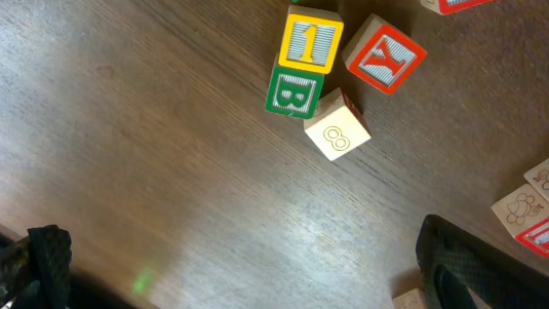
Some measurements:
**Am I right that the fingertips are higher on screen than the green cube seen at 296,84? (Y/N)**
N.

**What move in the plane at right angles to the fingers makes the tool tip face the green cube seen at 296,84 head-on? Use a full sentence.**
To face the green cube seen at 296,84 head-on, the hand should translate 3.8cm right and 0.7cm up.

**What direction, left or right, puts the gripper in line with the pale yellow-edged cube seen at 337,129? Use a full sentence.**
Compared with the jaws, the pale yellow-edged cube seen at 337,129 is off to the right.

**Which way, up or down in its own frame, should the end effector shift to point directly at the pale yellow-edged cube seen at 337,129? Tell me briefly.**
It's down.

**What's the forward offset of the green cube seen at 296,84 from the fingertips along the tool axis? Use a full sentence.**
The approach depth from the fingertips to the green cube seen at 296,84 is about 11.7cm.

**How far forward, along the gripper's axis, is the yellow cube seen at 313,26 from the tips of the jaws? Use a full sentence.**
The forward offset of the yellow cube seen at 313,26 from the gripper's fingertips along the gripper's pointing direction is 11.5cm.

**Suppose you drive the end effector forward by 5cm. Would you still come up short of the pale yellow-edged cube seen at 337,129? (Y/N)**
Y

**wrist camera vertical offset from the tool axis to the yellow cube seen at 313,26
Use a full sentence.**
In the gripper's frame, the yellow cube seen at 313,26 sits relative to its pointing line, up or down, at 4.1cm up.

